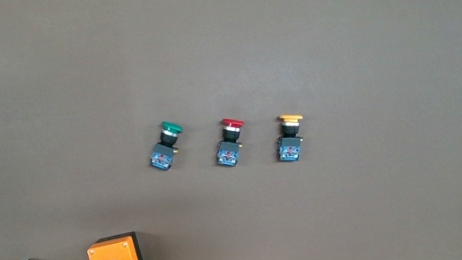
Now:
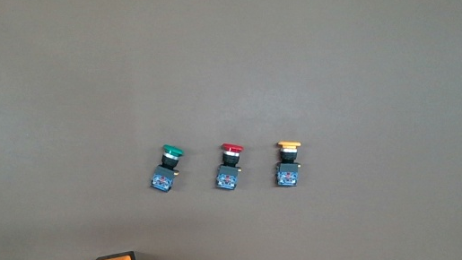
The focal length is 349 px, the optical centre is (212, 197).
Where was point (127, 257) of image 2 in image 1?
[129, 238]
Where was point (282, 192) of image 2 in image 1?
[284, 167]
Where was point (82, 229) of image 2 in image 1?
[81, 211]
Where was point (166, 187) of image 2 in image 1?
[166, 166]
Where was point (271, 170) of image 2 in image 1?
[272, 145]
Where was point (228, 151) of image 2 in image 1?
[228, 127]
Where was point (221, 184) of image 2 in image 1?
[221, 160]
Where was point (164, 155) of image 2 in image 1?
[163, 132]
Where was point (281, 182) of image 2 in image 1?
[283, 157]
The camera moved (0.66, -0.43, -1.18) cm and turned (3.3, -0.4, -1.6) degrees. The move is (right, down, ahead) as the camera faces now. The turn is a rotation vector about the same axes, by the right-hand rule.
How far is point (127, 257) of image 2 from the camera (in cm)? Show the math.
Match in image 1: (129, 238)
Lens distortion: small
With the camera's turn undone = (129, 238) rotated by (-3.3, 0.4, 1.6) degrees = (129, 256)
Parallax in x = 129 - 127 = 2 px, too small to triangulate
Depth by eye ≈ 61.4 cm
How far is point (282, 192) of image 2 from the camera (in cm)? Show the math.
Match in image 1: (284, 167)
Lens distortion: small
With the camera's turn undone = (284, 167) rotated by (-3.3, 0.4, 1.6) degrees = (287, 189)
Parallax in x = 287 - 282 = 5 px, too small to triangulate
Depth by eye ≈ 63.6 cm
